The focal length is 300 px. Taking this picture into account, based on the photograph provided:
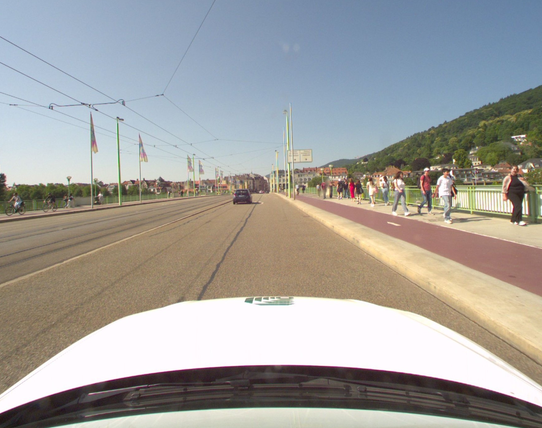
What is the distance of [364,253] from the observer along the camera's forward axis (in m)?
6.60

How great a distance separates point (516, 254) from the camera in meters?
5.27

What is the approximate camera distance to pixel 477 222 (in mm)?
8800

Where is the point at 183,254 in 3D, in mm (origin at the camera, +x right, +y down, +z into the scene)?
(-1999, 887, 6850)

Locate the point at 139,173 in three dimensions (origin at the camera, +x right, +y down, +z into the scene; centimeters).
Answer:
(-1880, -574, 4182)

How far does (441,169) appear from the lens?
30.6 ft

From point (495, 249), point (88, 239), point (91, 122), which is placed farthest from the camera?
point (91, 122)

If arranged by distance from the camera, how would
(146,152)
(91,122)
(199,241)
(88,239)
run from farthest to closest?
(146,152)
(91,122)
(88,239)
(199,241)

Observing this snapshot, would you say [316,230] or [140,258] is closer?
[140,258]

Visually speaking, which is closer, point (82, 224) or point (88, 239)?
point (88, 239)

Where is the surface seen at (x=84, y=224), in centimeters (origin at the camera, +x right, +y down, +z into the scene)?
(-851, 47, 1359)

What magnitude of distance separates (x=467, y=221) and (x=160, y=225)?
10.7 meters

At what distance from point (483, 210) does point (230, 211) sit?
13.3 m

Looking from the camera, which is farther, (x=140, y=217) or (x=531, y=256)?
(x=140, y=217)

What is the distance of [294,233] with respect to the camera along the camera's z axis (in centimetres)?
965

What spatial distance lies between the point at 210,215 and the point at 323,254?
34.4 feet

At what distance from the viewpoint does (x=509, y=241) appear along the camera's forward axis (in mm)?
6279

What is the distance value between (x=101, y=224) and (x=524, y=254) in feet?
46.5

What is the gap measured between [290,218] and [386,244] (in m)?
7.72

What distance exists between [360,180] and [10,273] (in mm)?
17648

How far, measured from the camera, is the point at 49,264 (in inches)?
245

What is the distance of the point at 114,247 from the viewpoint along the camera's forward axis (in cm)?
802

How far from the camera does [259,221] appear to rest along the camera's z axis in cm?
1308
